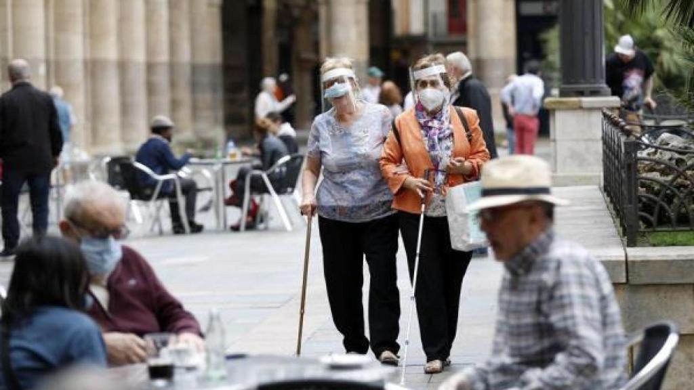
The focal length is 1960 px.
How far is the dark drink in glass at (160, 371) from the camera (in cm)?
597.7
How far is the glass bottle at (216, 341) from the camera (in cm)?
597.3
